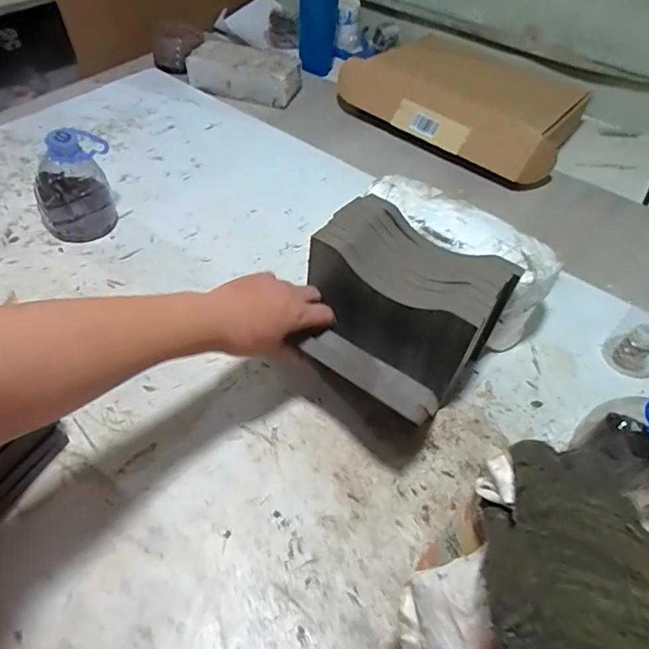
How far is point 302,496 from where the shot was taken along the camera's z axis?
0.501 metres

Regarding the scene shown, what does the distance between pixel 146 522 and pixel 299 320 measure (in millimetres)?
233

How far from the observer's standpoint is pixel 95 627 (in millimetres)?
412

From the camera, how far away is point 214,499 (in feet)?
1.616

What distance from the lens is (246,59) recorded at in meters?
0.979

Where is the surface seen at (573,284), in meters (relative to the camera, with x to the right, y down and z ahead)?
(0.348, -0.056, 0.719)

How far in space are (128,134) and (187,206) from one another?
24.2 centimetres

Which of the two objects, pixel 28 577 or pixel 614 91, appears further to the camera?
pixel 614 91

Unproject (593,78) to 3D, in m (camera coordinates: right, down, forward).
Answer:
(0.572, -0.524, 1.094)

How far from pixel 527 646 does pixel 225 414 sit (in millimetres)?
392

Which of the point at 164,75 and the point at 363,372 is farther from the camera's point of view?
the point at 164,75

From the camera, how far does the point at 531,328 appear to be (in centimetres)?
67.8

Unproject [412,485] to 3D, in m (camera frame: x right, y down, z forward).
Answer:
(0.090, 0.164, 0.521)

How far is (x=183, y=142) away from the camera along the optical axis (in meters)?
0.910

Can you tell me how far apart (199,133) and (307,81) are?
0.290 metres

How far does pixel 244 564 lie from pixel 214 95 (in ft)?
2.989

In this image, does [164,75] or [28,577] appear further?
[164,75]

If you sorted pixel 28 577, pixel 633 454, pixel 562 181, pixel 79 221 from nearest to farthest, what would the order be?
pixel 28 577 < pixel 633 454 < pixel 79 221 < pixel 562 181

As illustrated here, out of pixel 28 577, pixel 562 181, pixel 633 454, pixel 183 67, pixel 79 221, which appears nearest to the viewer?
pixel 28 577

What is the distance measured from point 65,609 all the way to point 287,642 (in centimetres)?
18.2

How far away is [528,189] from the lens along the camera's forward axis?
916 millimetres

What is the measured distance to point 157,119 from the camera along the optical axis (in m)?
0.961

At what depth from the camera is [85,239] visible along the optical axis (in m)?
0.724
